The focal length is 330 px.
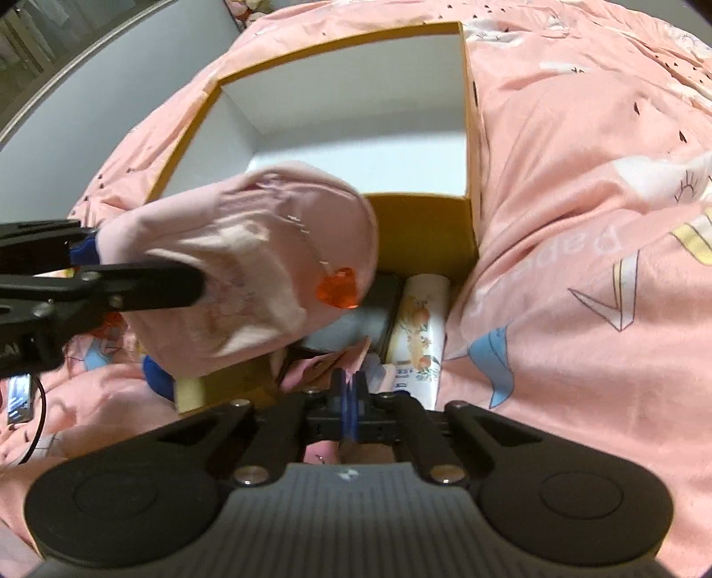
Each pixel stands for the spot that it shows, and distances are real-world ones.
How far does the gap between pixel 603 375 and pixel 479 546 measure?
10.0 cm

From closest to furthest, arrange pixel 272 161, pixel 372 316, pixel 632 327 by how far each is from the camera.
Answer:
pixel 632 327 < pixel 372 316 < pixel 272 161

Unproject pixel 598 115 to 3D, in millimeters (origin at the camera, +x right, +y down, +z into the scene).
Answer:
(218, -166, 202)

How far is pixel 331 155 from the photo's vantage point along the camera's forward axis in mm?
362

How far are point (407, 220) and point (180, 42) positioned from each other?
2.012 m

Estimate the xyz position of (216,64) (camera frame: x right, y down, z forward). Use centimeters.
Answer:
(-41.9, -71.3, 74.9)

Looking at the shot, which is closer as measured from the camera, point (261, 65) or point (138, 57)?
point (261, 65)

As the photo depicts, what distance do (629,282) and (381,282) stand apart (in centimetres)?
19.0

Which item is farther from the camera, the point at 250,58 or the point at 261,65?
the point at 250,58

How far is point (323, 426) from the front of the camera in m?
0.090

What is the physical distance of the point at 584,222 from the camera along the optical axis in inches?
6.55

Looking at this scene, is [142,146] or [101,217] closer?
[101,217]

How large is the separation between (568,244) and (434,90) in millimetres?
238

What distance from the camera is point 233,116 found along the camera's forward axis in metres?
0.359

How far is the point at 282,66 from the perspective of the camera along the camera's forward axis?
0.289m

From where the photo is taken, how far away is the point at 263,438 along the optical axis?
2.83 inches

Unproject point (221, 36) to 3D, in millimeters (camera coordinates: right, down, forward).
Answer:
(-841, -1672, 1472)

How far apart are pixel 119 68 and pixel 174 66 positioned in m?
0.362

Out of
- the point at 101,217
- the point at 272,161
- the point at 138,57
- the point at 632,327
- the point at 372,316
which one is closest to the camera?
the point at 632,327

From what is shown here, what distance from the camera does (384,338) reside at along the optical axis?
246mm

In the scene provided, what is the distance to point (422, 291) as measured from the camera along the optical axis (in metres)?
0.254

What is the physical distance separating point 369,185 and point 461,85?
0.494 feet

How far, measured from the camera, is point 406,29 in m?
0.228
